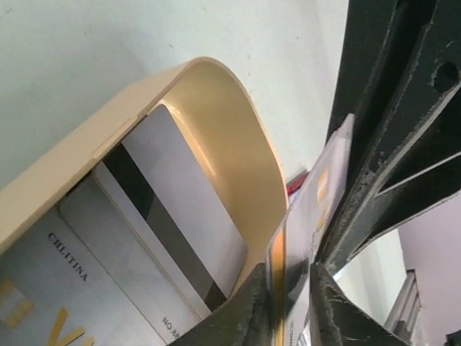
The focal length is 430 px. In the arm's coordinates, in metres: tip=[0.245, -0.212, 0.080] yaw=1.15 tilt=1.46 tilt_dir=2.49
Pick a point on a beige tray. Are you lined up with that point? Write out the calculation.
Beige tray: pixel (196, 88)
Spot straight below the gripper: (173, 290)
Gap right in the picture ~ -0.004 m
Gap up in the picture ~ 0.097 m
Picture right, in the arm's axes = (cos(yaw), sin(yaw)) = (cos(1.15), sin(1.15)) = (0.408, 0.913)
Picture up, in the arm's axes = (-sin(yaw), cos(yaw)) = (-0.913, 0.408)
Move = gap right * picture right + gap up * picture up = -0.004 * (0.408, 0.913) + 0.097 * (-0.913, 0.408) = (-0.090, 0.036) m
Goal = tip + move = (0.245, -0.212) + (-0.090, 0.036) = (0.155, -0.176) m
Distance to move = sqrt((-0.090)**2 + 0.036**2) = 0.097 m
Lined up (within 0.02 m)? 0.097 >= 0.02, so no
